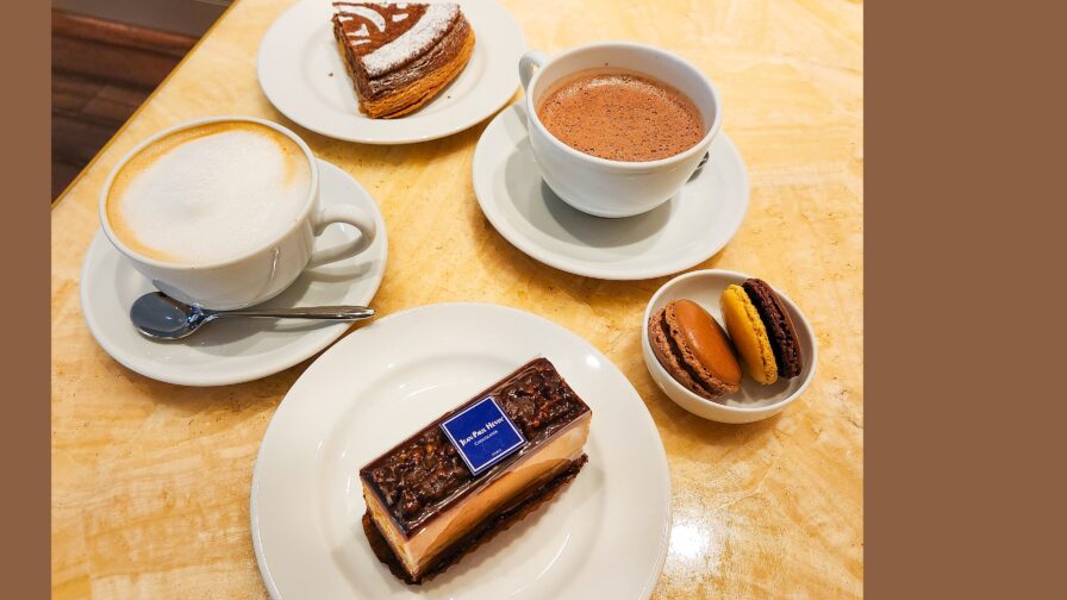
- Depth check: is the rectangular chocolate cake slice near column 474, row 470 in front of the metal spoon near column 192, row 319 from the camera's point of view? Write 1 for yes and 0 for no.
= 1
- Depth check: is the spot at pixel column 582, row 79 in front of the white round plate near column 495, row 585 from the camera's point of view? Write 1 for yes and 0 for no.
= 0
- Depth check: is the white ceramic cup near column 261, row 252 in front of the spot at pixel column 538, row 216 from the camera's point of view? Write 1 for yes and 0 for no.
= 1
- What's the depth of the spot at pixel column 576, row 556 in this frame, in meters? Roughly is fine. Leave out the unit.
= 0.41
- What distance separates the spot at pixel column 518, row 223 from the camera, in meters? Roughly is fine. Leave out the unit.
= 0.53
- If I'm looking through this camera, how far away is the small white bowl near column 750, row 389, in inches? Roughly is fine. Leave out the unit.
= 18
